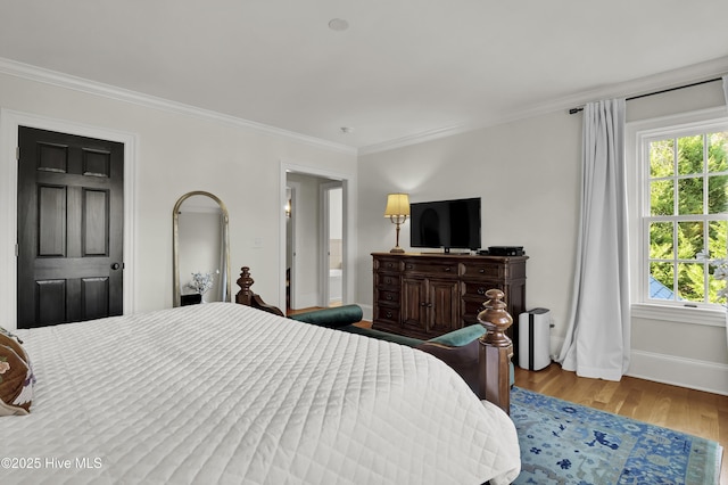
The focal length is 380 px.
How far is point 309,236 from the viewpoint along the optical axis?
268 inches

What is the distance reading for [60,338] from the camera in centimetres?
172

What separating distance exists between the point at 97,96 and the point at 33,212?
115cm

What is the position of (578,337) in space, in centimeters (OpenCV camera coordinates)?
(195, 86, 348)

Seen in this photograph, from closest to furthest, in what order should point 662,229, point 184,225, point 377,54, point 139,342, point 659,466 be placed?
point 139,342, point 659,466, point 377,54, point 662,229, point 184,225

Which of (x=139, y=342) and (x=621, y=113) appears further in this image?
(x=621, y=113)

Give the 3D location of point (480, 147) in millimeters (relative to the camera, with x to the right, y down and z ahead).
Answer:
(1338, -1090, 4395)

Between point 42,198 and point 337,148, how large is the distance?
339cm

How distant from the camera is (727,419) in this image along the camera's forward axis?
2543 millimetres

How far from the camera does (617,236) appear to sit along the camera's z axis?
3346mm

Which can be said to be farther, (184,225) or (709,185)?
(184,225)

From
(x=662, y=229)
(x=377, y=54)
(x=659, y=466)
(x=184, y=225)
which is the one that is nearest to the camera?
(x=659, y=466)

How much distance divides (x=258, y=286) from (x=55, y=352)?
3.05 meters

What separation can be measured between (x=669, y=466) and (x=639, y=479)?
268mm

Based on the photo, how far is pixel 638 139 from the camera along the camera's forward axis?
3.38m

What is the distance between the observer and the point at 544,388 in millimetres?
3094

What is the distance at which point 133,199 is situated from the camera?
11.8ft

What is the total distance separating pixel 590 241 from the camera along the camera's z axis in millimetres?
3453

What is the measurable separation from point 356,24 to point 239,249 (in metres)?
2.81

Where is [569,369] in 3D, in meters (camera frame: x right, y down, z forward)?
(1.90, 1.17, 3.54)

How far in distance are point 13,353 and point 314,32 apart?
93.1 inches

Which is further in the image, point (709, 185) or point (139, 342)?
point (709, 185)

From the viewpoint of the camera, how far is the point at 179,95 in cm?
363
